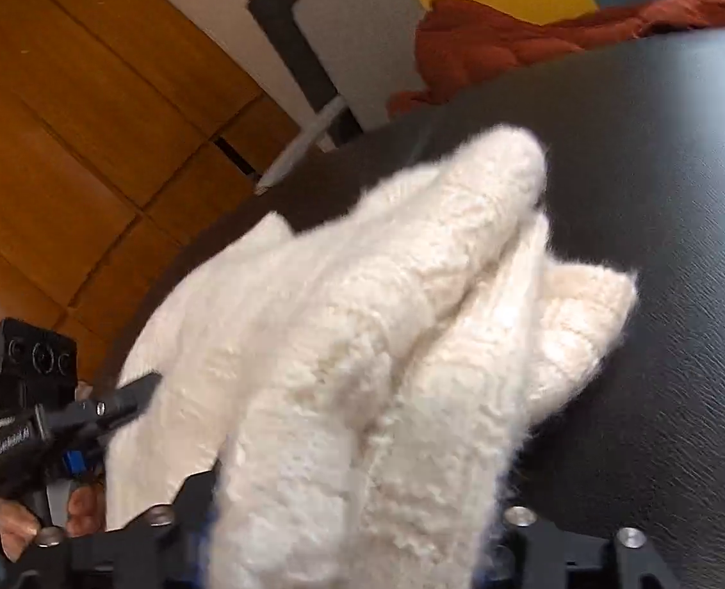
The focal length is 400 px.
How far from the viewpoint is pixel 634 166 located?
0.17 m

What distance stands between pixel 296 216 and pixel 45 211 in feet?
3.22

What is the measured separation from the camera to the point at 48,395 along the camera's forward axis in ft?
0.69

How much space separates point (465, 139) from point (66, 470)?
0.39 meters

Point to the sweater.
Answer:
[403,348]

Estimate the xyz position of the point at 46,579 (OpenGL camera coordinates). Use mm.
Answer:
(-61, -54, -42)

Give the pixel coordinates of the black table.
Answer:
(724, 271)

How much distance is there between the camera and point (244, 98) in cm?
146.2

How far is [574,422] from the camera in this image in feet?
0.38

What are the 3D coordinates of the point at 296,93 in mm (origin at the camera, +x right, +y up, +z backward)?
(-258, 845, -1491)

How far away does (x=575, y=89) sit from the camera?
0.26 m

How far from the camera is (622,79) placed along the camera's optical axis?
228 millimetres

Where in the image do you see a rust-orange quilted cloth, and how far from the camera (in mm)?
(563, 41), 409 mm

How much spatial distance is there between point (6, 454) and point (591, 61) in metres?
0.51

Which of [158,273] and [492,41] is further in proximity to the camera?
[158,273]

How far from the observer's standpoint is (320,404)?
8.3 cm

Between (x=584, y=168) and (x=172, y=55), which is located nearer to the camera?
(x=584, y=168)

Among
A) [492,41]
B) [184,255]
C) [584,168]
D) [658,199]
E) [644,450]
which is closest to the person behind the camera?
[644,450]

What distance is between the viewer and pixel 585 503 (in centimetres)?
9.4

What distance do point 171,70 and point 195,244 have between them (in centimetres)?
89.9
